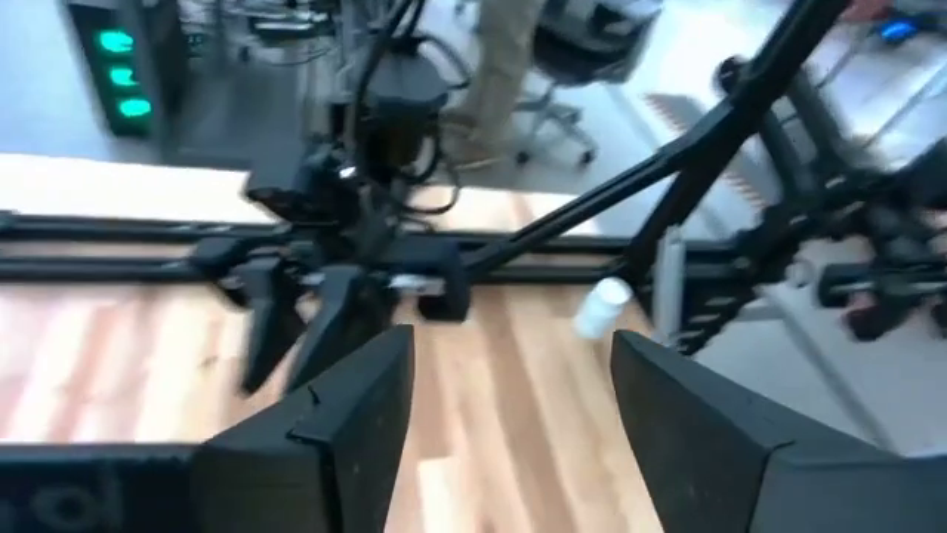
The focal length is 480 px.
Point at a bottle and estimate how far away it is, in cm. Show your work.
Pixel: (610, 295)
Opposite edges: (583, 336), (619, 279)
Span in the image = √((619 − 583)² + (336 − 279)²) = 67 px
True span ≈ 8.2 cm
Distance from the camera = focal length × true span ÷ span in the image = 480 × 8.2 ÷ 67 = 58.7 cm
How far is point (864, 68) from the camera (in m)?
3.179
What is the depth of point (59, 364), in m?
0.403
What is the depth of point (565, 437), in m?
0.480
